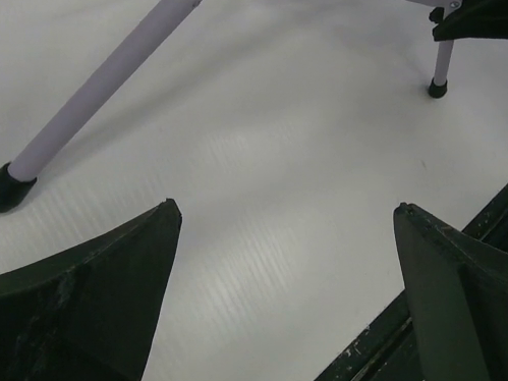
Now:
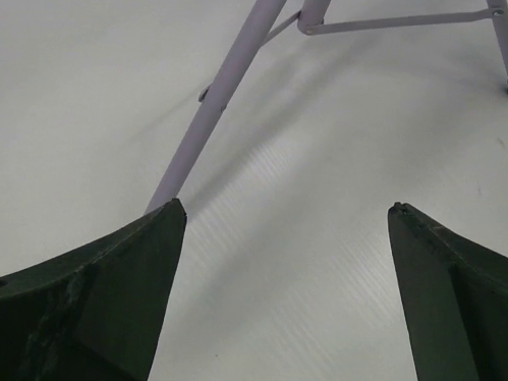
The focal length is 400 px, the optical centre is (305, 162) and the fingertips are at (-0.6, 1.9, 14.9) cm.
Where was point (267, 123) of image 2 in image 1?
[204, 63]
